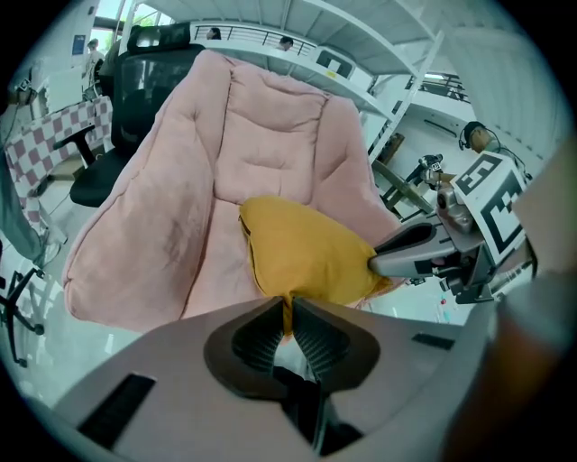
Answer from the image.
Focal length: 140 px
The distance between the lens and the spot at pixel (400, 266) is 12.1 cm.
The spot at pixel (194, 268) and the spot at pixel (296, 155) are 47.2 cm apart.
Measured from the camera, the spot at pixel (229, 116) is 34.4 cm away.
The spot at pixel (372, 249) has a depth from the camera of 16.4 cm.
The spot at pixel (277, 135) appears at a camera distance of 43.9 cm.
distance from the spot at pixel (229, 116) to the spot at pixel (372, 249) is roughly 52.9 cm
